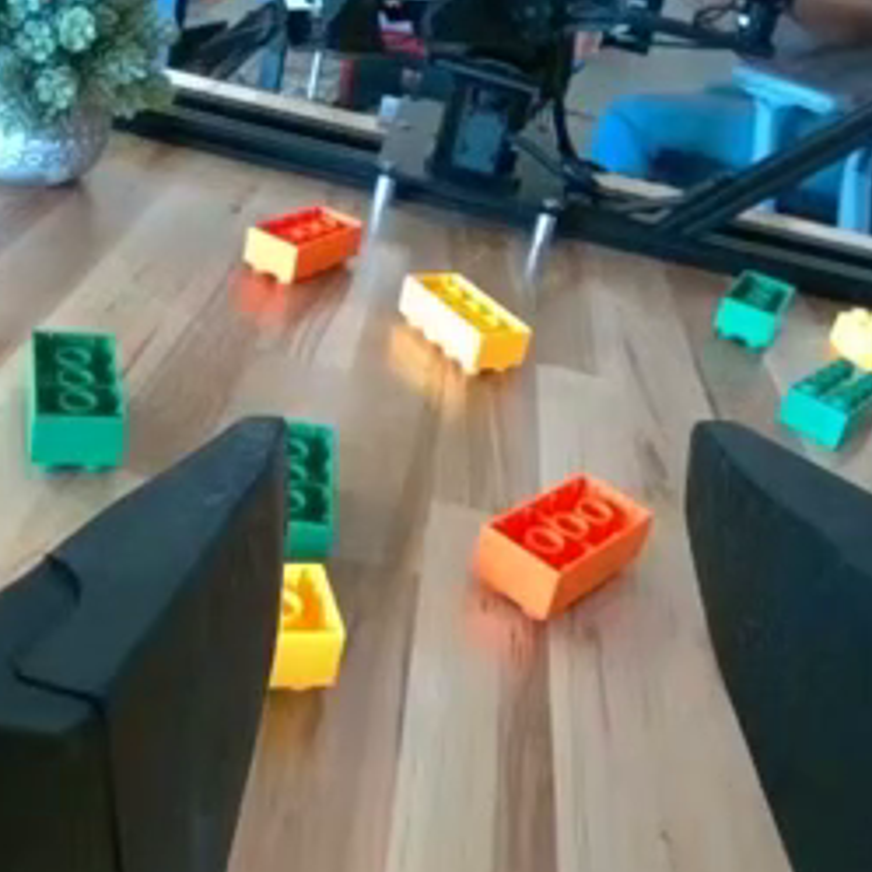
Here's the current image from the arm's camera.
Asked to hand over the left-hand one of the two as seen in the picture, which would you give, the green block near (71, 355) or the orange-red block near (555, 548)?
Answer:
the green block
Suppose the image is a map with north at the top. Is the green block near (71, 355) north of the orange-red block near (555, 548)?
Answer:
yes
Is the pixel column number of the green block near (71, 355) lower than that of the image's centre column?
Answer:
yes
